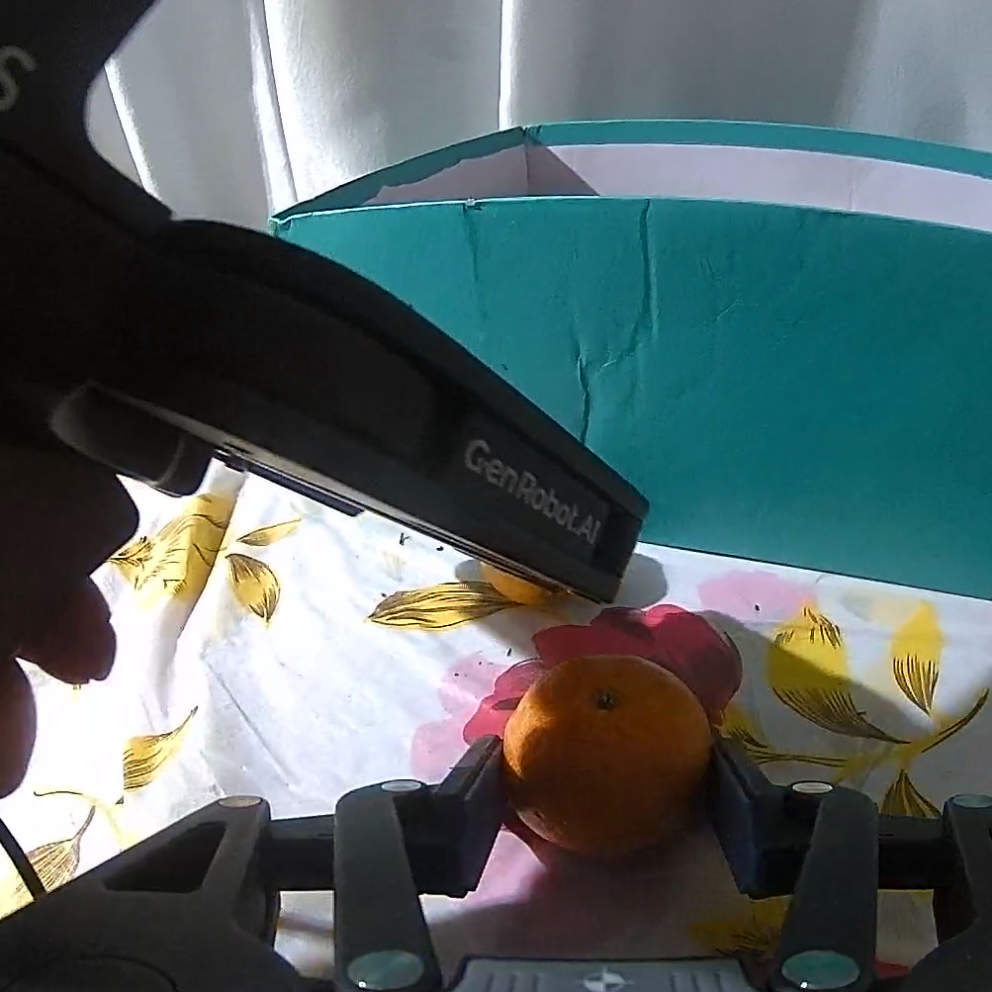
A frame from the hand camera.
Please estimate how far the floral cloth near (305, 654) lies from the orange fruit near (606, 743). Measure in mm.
125 mm
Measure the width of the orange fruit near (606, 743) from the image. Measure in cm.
3.6 cm
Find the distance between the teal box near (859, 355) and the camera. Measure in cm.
17.1 cm
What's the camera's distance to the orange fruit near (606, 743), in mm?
120 mm
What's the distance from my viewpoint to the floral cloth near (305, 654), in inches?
8.2 in
